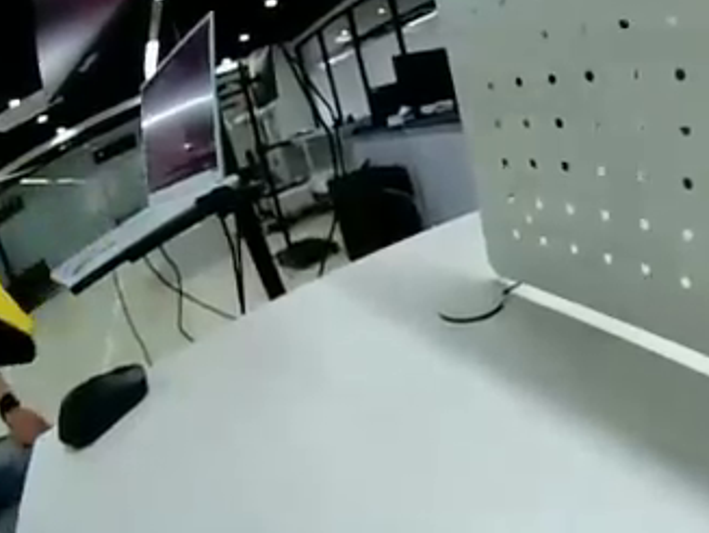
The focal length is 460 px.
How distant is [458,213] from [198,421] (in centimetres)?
205.4

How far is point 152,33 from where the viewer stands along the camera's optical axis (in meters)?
4.19

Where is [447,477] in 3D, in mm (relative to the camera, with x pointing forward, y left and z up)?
(185, -40, -94)

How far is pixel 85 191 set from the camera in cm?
504.9

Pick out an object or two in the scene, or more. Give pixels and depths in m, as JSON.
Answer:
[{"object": "white table", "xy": [306, 449], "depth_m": 0.233}]

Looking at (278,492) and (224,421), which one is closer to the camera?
(278,492)

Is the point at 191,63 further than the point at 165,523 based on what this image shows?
Yes

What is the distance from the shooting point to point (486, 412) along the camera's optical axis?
0.710 feet

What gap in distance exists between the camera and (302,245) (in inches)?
138.15

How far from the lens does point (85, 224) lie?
5059 mm

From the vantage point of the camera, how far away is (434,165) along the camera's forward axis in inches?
88.12

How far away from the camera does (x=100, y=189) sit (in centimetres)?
511.8

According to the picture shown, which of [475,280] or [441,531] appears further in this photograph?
[475,280]

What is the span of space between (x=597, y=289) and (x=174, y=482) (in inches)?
11.05

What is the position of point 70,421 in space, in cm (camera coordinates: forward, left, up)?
(31.6, 24.5, -11.2)

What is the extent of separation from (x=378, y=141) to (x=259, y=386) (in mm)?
2420

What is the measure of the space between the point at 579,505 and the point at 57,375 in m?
3.76

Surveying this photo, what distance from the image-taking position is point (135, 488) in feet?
0.80
